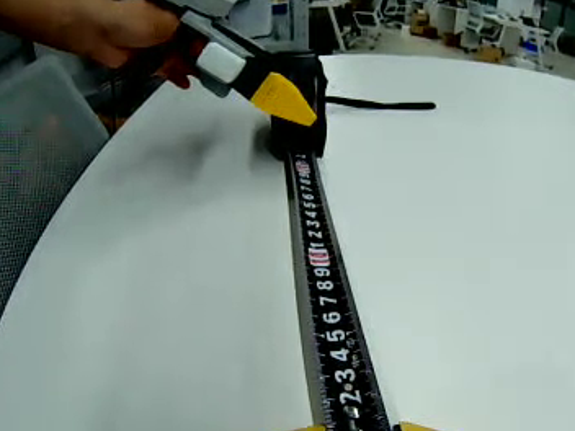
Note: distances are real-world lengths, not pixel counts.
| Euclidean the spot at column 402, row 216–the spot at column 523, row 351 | 118 mm |
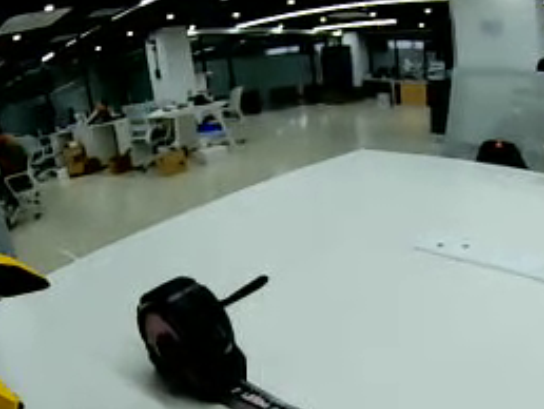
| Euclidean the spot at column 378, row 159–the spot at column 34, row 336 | 832 mm |
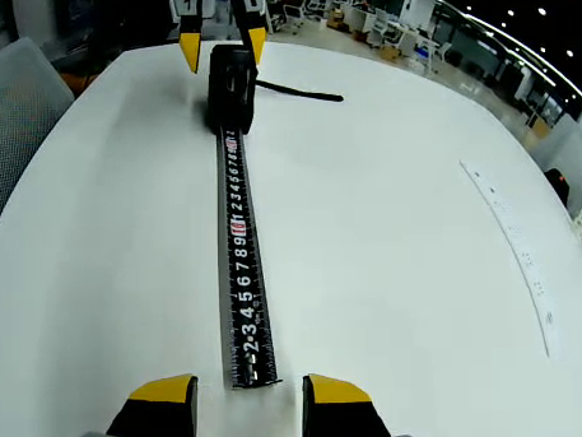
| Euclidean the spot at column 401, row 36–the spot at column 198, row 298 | 4830 mm |
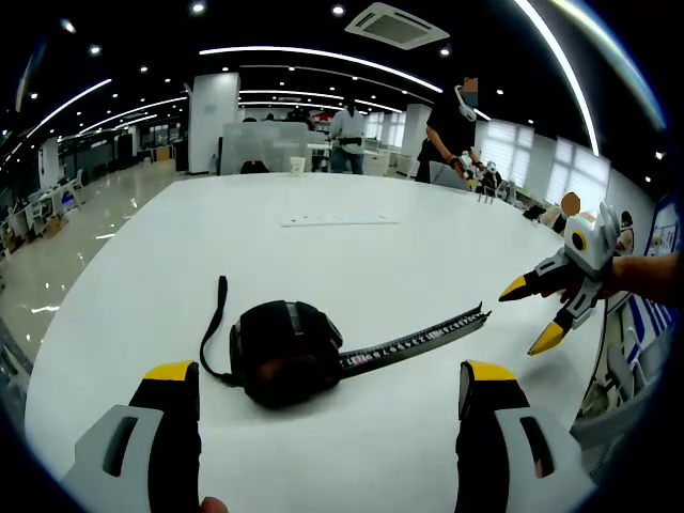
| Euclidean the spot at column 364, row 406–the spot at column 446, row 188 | 1450 mm |
